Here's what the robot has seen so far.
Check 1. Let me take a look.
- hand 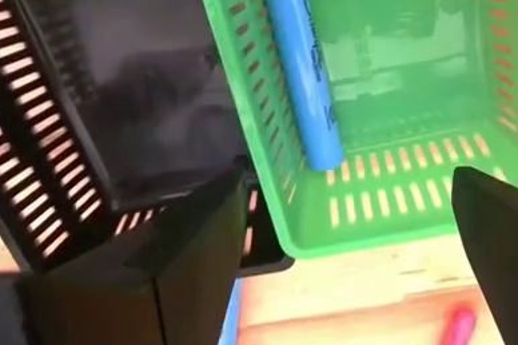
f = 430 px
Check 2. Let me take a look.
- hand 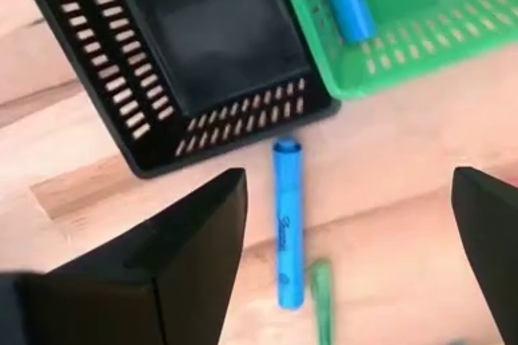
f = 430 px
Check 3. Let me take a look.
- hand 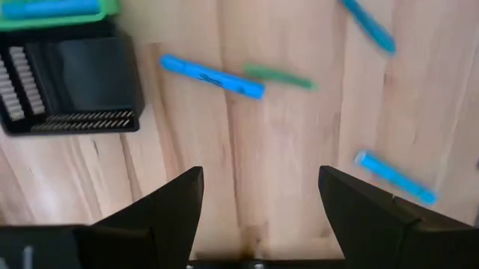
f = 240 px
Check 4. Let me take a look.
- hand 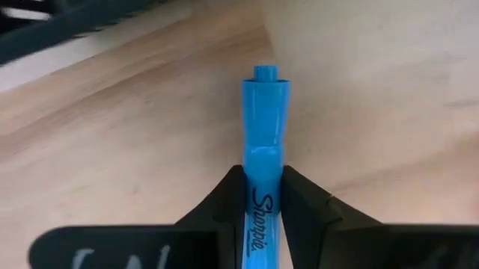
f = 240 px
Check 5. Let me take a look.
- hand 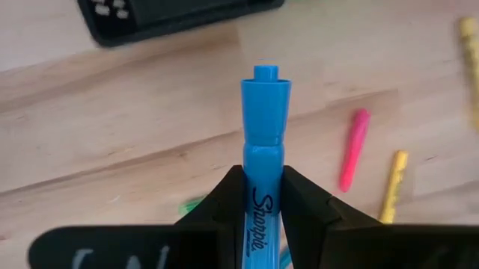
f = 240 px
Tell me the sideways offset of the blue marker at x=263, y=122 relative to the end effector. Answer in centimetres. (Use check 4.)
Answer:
Left by 0.2 cm
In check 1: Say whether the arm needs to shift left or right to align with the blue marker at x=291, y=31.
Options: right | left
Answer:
left
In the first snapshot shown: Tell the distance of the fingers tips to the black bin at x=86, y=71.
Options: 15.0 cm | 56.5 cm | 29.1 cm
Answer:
15.0 cm
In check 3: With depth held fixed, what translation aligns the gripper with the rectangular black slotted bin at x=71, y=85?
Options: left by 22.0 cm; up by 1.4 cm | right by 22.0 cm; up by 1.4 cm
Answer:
left by 22.0 cm; up by 1.4 cm
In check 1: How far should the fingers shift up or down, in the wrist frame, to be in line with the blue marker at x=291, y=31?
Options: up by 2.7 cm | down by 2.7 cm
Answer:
up by 2.7 cm
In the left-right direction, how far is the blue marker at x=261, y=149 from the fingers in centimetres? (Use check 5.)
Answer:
Left by 0.3 cm
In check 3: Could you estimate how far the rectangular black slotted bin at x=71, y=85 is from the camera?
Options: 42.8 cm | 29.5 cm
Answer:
29.5 cm
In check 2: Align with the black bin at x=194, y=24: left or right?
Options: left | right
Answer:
left
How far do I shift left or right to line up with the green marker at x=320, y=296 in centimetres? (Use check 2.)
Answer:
Left by 0.6 cm
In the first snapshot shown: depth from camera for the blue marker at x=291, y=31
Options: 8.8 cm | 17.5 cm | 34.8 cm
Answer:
17.5 cm
